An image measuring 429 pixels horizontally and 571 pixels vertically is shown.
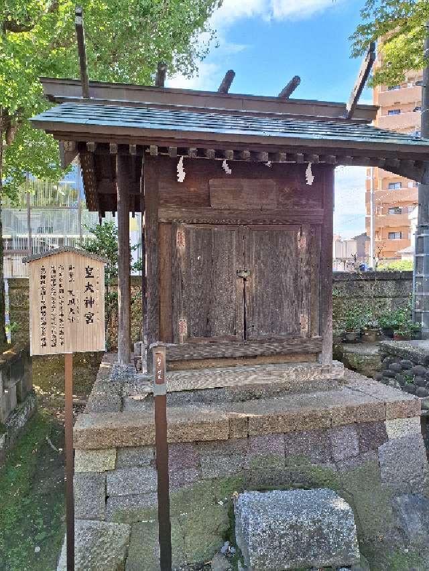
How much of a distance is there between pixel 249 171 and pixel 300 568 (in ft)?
14.9

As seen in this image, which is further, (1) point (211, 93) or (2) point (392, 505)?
(1) point (211, 93)

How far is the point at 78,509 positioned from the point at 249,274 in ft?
11.1

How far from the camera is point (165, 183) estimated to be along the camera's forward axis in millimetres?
4770

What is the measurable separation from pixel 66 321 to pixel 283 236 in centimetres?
314

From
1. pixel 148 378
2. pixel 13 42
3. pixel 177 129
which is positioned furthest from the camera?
pixel 13 42

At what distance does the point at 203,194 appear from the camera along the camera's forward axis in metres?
4.88

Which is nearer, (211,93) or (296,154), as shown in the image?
(296,154)

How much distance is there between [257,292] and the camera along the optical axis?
5.07 meters

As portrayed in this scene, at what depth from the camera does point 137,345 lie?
6.80 m

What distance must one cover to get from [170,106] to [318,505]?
565 centimetres

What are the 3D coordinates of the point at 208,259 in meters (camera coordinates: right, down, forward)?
(-0.09, -0.36, 4.89)

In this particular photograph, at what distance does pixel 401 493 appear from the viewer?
14.5 ft

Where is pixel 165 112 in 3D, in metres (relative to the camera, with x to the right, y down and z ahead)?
(-0.70, -2.51, 5.20)

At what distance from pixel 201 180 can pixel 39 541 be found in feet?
17.5

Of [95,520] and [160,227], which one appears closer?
[95,520]

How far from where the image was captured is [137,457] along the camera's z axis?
3936 millimetres

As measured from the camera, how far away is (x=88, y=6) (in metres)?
8.23

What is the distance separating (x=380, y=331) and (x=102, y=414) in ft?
24.8

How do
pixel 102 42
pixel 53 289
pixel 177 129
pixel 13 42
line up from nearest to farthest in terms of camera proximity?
pixel 53 289, pixel 177 129, pixel 13 42, pixel 102 42

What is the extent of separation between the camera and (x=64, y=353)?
326cm

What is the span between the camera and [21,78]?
7.10 metres

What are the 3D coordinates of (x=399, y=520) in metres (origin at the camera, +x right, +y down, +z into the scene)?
(2.13, 2.71, 4.15)
